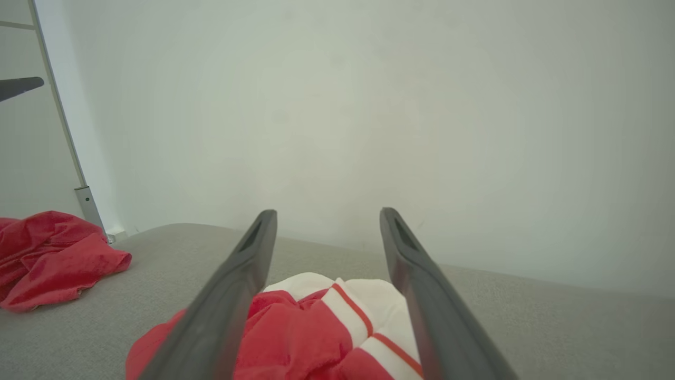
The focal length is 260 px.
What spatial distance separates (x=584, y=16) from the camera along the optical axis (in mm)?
352

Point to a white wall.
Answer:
(369,105)

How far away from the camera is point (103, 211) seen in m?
0.98

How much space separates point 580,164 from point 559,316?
0.28 meters

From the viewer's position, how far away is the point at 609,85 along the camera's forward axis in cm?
36.3

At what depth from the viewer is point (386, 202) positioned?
1.808ft

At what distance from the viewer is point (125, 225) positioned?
1.02 meters

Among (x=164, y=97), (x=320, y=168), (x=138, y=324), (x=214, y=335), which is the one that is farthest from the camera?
(x=164, y=97)

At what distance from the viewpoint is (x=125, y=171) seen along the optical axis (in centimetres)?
92.2

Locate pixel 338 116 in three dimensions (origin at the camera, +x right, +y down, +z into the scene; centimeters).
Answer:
(-0.4, -19.9, 54.3)

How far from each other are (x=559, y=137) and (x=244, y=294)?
1.720ft

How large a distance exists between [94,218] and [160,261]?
0.86 metres

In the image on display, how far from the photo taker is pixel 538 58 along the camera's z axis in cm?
38.9

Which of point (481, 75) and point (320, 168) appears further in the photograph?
point (320, 168)

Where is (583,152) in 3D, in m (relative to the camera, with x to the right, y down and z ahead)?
(0.387, -0.093, 0.398)

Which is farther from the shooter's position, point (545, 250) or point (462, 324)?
point (545, 250)

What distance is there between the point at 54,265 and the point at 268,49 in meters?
0.54

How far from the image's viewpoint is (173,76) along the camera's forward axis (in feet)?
2.29
